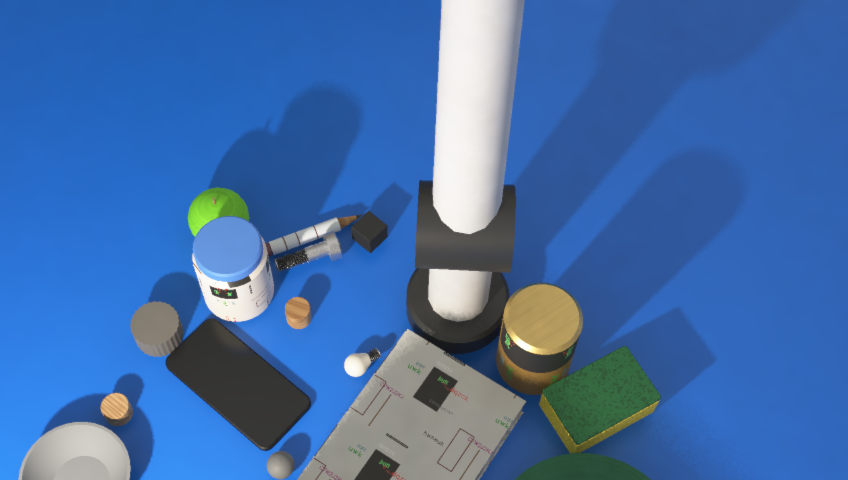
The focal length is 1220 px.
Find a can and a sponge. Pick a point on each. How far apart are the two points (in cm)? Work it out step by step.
Can: pixel (538, 337), depth ≈ 111.8 cm
Sponge: pixel (599, 400), depth ≈ 116.5 cm
Offset in the image plane ≈ 9.0 cm
Depth offset = 116.5 − 111.8 = 4.7 cm
Straight-line distance = √(offset in the image plane² + depth offset²) = √(9.0² + 4.7²) = 10.2 cm
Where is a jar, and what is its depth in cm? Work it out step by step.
Location: (233, 268)
Edges: (198, 279), (267, 257)
Size in pixels = √((267 − 198)² + (279 − 257)²) = 72 px
Real size ≈ 7.0 cm
Depth = focal length × real size ÷ size in pixels = 1220 × 7.0 ÷ 72 = 118.6 cm
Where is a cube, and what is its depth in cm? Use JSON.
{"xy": [369, 231], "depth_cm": 126.3}
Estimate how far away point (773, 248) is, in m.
1.292
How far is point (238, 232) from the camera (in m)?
1.173
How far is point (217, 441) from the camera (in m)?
1.180
